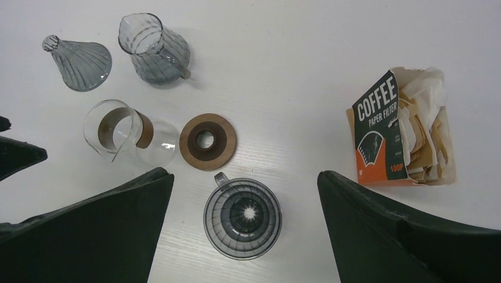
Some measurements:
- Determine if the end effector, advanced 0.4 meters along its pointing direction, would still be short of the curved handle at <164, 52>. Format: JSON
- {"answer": false}
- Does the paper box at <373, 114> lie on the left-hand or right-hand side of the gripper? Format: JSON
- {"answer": "right"}
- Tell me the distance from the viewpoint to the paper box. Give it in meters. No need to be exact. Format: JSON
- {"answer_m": 0.36}
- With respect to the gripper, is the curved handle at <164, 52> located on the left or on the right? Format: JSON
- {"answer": "left"}
